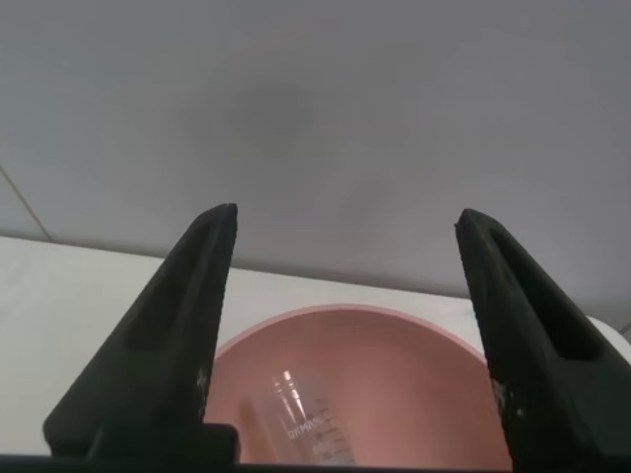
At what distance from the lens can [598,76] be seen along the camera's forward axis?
16.3 cm

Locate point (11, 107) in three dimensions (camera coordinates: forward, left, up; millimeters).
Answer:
(206, 149, 64)

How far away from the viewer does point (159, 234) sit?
26.9 cm

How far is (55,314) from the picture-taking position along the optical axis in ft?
0.826

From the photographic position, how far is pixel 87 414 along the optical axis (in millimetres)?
65

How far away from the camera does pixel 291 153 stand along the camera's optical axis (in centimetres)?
20.7

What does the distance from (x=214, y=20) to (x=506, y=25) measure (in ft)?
0.351

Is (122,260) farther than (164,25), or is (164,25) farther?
(122,260)

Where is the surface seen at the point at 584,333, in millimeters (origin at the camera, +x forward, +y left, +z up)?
(81, -51, -18)

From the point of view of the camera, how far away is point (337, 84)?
0.177m

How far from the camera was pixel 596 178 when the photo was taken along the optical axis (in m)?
0.199

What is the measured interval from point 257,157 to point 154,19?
0.073 metres

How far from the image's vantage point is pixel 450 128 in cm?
18.7

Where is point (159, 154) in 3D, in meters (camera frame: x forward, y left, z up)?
(0.217, 0.080, 0.042)

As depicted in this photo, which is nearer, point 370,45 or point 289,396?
point 370,45

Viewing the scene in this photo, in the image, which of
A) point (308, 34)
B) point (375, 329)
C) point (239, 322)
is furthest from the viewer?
point (239, 322)

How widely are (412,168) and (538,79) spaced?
63mm

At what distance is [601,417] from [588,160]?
16.1cm

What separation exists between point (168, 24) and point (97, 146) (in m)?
0.085

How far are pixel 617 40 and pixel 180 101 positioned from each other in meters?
0.173

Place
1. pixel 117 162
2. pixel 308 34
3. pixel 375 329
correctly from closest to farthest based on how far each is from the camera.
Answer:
1. pixel 308 34
2. pixel 375 329
3. pixel 117 162

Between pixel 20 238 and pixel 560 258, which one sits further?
pixel 20 238

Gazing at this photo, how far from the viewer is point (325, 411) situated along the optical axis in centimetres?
19.2
